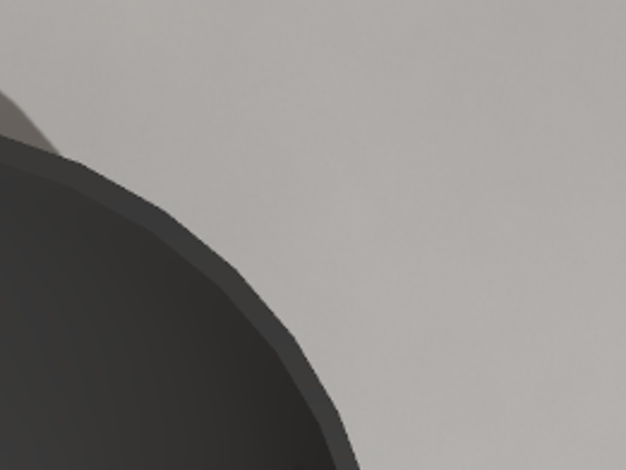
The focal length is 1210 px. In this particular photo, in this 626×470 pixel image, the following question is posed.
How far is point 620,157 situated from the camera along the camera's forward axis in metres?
0.211

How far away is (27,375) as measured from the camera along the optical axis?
0.162 m

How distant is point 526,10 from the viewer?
0.204 m

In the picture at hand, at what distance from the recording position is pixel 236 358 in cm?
15.5

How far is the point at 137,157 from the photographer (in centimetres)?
17.7

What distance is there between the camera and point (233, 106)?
183 millimetres

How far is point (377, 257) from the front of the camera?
0.192 meters
